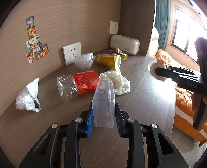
pixel <54, 34> camera range - 19.4 centimetres
the yellow can at <108, 61> camera range - 26.4 centimetres
the wooden desk at <142, 103> camera range - 18.8 centimetres
